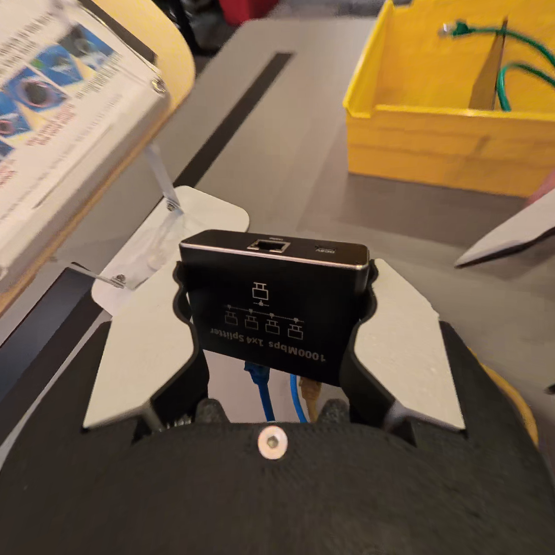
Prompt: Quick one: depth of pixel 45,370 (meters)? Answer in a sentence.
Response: The range from the camera to pixel 45,370 is 0.322 meters.

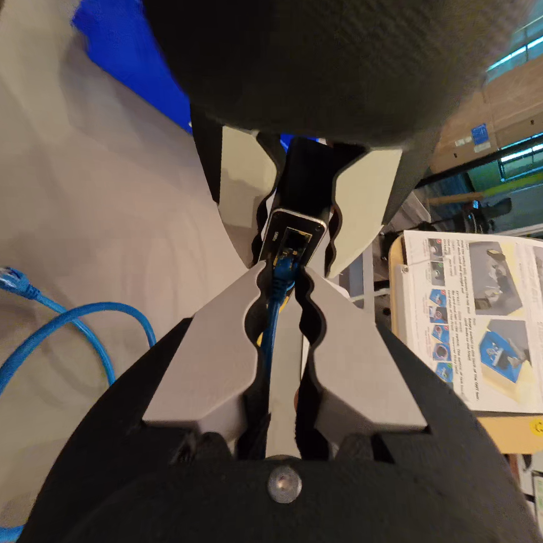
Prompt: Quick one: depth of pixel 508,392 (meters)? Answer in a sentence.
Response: The range from the camera to pixel 508,392 is 0.393 meters.

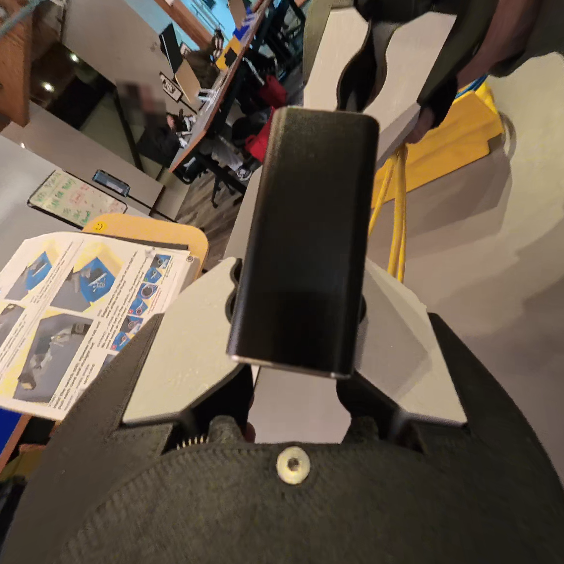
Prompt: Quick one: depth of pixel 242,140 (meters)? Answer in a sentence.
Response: The range from the camera to pixel 242,140 is 2.730 meters.

